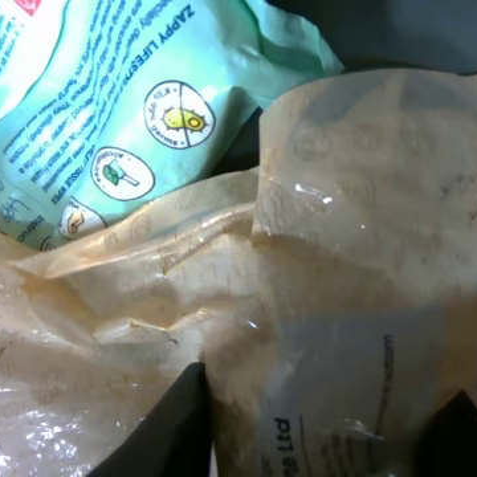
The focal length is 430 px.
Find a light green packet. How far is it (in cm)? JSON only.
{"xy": [166, 68], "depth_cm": 7.4}
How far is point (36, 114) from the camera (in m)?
0.095
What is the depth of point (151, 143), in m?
0.081
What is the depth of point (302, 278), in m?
0.076
